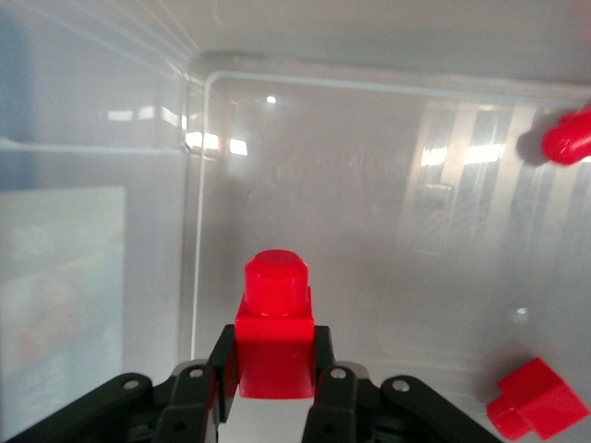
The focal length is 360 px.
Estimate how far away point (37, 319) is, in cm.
29.7
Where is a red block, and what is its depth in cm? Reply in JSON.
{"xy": [274, 324], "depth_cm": 13.5}
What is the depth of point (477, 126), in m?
0.24
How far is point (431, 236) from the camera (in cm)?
25.7
